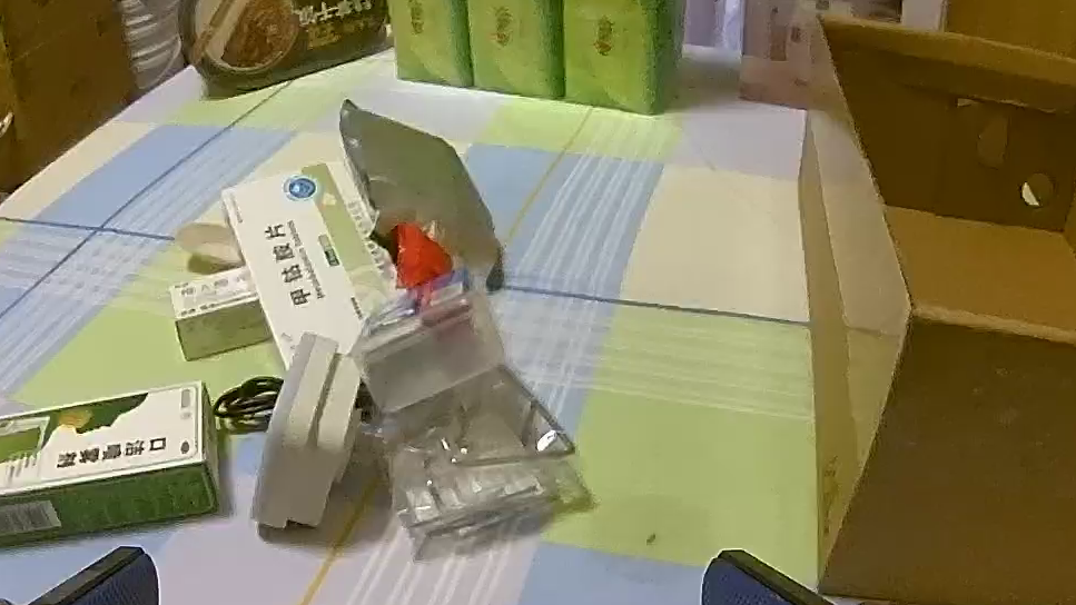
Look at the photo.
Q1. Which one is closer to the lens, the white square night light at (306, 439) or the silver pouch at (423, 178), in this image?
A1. the white square night light

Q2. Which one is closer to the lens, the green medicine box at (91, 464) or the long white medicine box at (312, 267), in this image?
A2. the green medicine box

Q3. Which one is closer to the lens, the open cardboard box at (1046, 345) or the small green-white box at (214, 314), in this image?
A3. the open cardboard box

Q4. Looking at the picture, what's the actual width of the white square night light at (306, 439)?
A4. 3.2 centimetres

